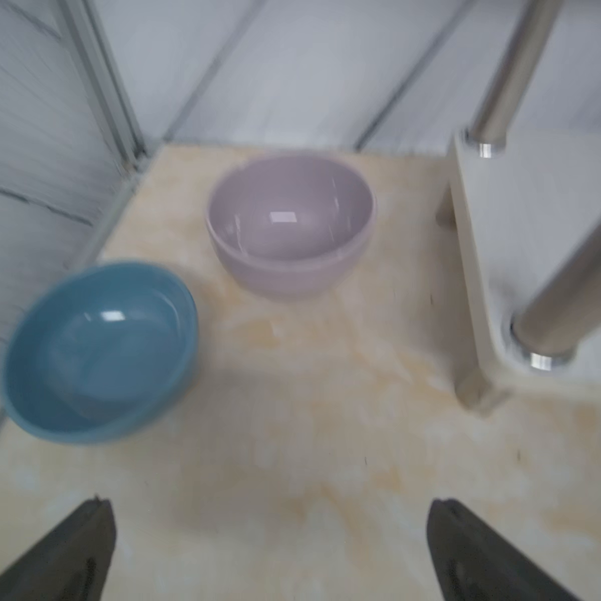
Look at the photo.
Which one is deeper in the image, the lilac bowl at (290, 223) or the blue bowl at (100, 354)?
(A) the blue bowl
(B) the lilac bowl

B

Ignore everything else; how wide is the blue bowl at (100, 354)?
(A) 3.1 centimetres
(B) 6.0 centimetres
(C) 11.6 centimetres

C

